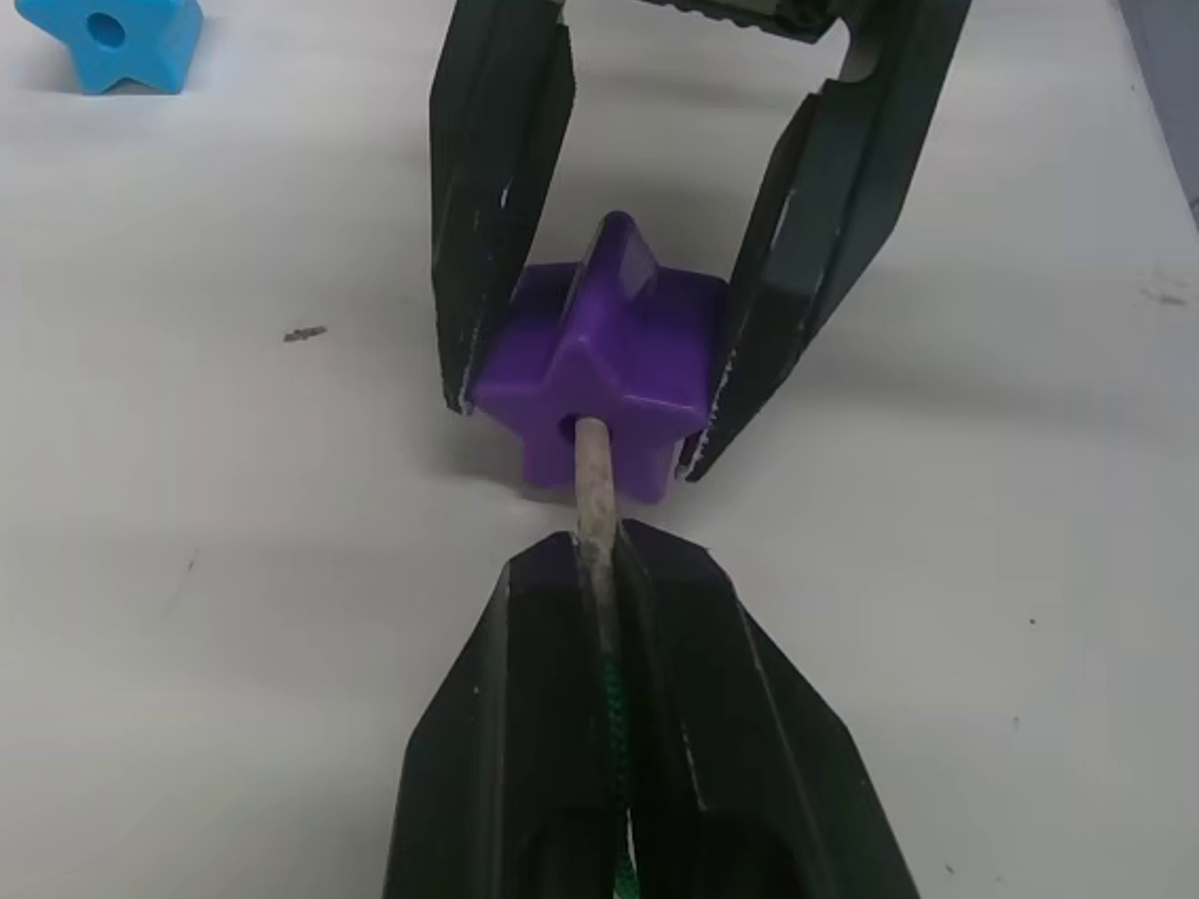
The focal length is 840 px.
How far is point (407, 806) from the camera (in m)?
0.064
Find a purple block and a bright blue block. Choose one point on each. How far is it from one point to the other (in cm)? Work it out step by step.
Purple block: pixel (610, 333), depth ≈ 11.3 cm
Bright blue block: pixel (130, 26), depth ≈ 18.3 cm
Gap in the image plane ≈ 12.7 cm
Depth gap = 18.3 - 11.3 = 7.0 cm
Distance = √(gap in the image plane² + depth gap²) = √(12.7² + 7.0²) = 14.5 cm
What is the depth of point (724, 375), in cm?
11.1
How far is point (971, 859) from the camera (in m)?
0.109
